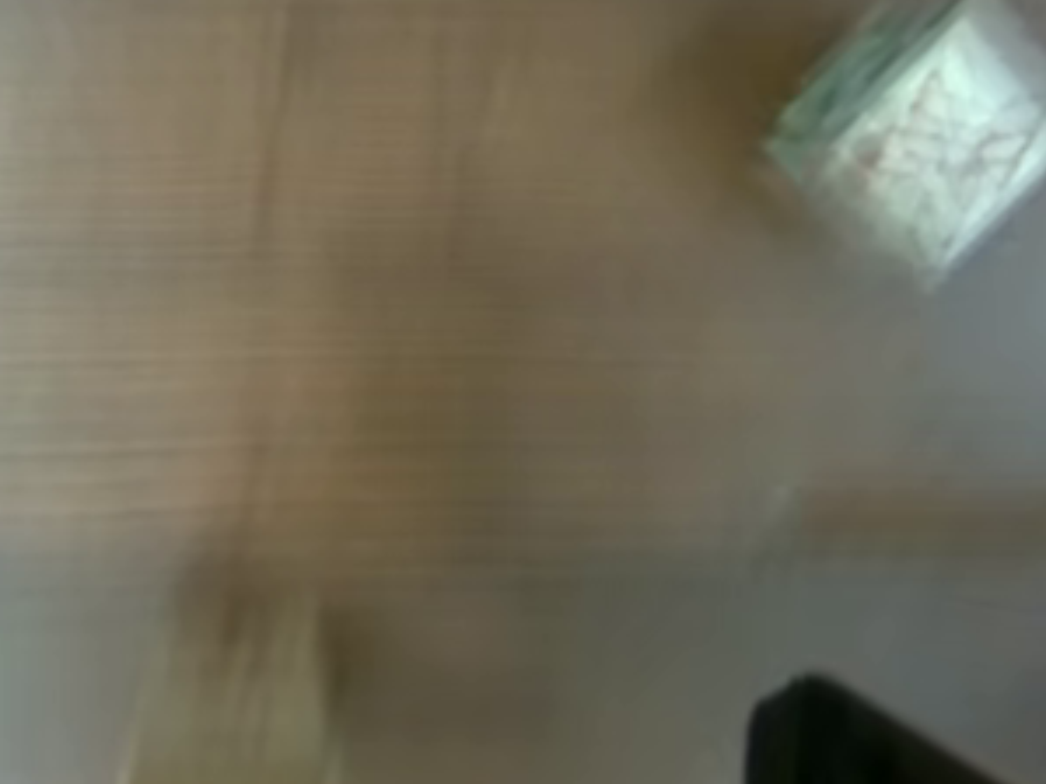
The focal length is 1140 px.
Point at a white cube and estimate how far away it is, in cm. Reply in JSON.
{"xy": [932, 117], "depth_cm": 17.9}
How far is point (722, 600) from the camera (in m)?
0.230
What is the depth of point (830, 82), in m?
0.201
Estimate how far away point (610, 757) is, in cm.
23.6
